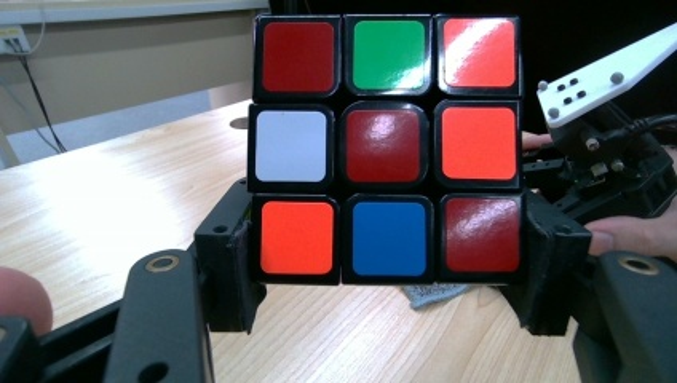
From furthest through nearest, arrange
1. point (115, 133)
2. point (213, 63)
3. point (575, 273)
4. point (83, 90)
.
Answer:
1. point (213, 63)
2. point (115, 133)
3. point (83, 90)
4. point (575, 273)

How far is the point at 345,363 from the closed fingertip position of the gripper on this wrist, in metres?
0.132

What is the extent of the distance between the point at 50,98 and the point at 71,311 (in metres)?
1.343

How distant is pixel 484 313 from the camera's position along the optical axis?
0.758 feet

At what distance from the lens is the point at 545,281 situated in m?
0.075

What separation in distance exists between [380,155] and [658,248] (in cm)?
18.9

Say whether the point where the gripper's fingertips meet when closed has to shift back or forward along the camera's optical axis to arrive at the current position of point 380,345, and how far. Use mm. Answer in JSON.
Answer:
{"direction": "forward", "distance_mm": 98}

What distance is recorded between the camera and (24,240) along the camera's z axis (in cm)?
28.1

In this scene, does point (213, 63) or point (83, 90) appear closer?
point (83, 90)

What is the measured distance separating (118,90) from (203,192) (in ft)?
4.262

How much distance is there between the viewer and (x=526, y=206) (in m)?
0.082

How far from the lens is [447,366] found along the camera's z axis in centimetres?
20.0

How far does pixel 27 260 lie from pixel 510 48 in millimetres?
342

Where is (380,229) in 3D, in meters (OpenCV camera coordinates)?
(0.010, 0.009, 0.083)

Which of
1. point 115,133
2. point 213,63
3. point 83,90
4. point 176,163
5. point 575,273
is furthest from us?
point 213,63

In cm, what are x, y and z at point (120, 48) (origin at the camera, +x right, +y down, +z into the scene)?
(-82.4, -54.2, 130.3)

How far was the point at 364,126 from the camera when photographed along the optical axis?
8.4cm

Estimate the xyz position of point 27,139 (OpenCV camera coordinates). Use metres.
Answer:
(-1.104, -0.185, 1.224)

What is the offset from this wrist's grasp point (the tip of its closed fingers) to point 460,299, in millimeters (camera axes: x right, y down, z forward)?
(76, 73, 130)

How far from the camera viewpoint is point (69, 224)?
0.982ft

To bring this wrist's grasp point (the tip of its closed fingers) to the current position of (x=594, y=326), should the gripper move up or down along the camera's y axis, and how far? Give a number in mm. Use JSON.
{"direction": "down", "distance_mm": 25}

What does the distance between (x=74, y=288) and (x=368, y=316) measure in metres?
0.206

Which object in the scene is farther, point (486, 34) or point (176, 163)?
point (176, 163)

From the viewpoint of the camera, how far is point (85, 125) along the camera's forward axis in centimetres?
131.1

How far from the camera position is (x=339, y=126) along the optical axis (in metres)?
0.085

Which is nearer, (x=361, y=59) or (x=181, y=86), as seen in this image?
(x=361, y=59)
